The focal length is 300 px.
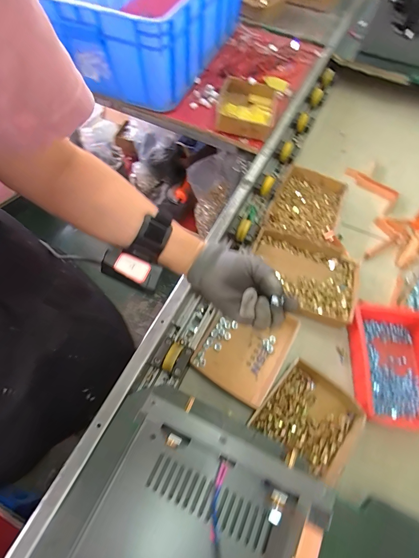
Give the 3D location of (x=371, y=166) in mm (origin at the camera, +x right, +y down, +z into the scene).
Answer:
(473, -329, 881)

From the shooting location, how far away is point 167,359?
0.489 metres

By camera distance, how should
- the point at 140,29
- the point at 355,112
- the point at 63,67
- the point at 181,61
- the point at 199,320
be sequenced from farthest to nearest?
the point at 355,112, the point at 181,61, the point at 140,29, the point at 199,320, the point at 63,67

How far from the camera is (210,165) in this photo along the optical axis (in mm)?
938

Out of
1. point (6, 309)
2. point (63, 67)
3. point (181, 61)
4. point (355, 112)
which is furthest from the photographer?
point (355, 112)

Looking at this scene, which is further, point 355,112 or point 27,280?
point 355,112

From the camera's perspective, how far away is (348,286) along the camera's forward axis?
0.598 metres

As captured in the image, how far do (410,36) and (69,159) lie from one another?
44.45 inches

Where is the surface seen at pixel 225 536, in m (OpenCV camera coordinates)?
(0.019, 0.296, 0.345)

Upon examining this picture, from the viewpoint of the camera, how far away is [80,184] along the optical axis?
1.066 ft

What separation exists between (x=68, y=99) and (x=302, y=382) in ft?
1.650

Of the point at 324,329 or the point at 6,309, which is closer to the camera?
the point at 6,309

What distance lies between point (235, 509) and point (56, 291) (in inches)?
14.08

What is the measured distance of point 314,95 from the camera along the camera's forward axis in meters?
0.915

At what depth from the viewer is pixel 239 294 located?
0.377 metres

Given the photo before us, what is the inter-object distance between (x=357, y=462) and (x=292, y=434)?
0.135 metres

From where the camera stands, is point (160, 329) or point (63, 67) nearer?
point (63, 67)

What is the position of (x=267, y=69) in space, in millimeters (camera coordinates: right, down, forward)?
(177, -642, 923)

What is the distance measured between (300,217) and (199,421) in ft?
1.686

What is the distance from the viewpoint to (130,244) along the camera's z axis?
1.186ft

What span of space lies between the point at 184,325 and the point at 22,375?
0.253 m

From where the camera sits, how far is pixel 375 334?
0.580 m

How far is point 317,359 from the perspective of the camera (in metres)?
0.568
